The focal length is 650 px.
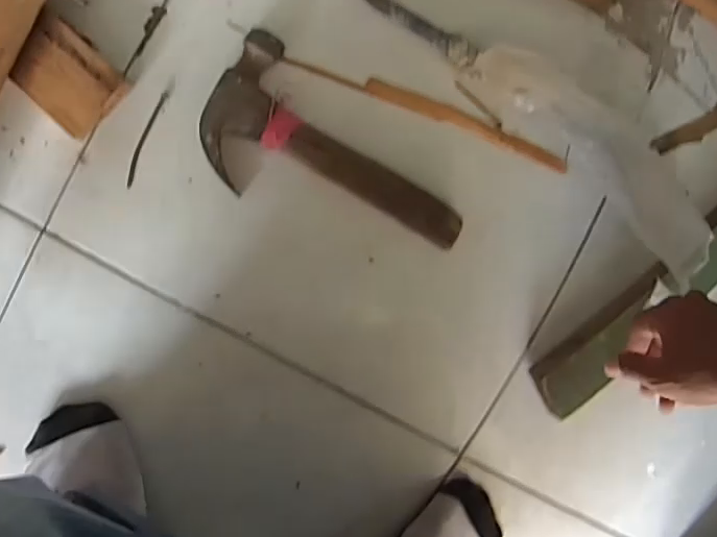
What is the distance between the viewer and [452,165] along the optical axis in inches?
19.99

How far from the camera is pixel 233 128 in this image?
0.45 m

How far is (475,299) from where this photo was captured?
53.1cm

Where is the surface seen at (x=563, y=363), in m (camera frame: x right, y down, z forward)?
(0.175, 0.077, 0.520)

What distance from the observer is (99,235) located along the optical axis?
18.28 inches

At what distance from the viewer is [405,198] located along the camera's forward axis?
0.50 metres

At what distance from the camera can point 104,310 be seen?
1.554 ft

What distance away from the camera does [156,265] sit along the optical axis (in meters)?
0.48

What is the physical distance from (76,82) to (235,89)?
0.12 m

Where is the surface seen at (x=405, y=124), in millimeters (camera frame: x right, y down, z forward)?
(40, -112, 497)

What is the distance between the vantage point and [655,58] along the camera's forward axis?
0.54m

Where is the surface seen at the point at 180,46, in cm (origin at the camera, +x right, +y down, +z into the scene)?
(-12.9, -17.0, 45.7)

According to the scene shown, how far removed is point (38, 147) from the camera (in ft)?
1.46

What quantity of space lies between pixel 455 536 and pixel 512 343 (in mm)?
172
